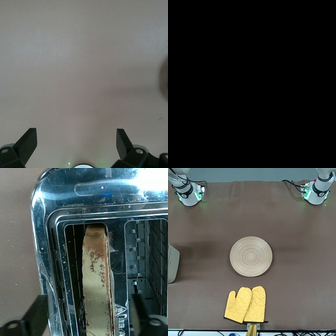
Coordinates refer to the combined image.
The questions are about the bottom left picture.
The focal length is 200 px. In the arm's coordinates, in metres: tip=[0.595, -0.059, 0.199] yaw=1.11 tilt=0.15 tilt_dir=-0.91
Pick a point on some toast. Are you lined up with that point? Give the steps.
Toast: pixel (96, 275)
Going straight down, the gripper lands at: (89, 302)
Gap right in the picture ≈ 0.008 m
Gap up in the picture ≈ 0.032 m
Picture right, in the arm's axes = (cos(yaw), sin(yaw)) = (cos(1.11), sin(1.11)) = (0.445, 0.896)
Picture up, in the arm's axes = (-sin(yaw), cos(yaw)) = (-0.896, 0.445)
Move = gap right * picture right + gap up * picture up = 0.008 * (0.445, 0.896) + 0.032 * (-0.896, 0.445) = (-0.025, 0.021) m
New position = tip + move = (0.595, -0.059) + (-0.025, 0.021) = (0.570, -0.038) m
Length of the move = sqrt((-0.025)^2 + 0.021^2) = 0.033 m
Lined up (within 0.02 m)? 0.033 >= 0.02, so no
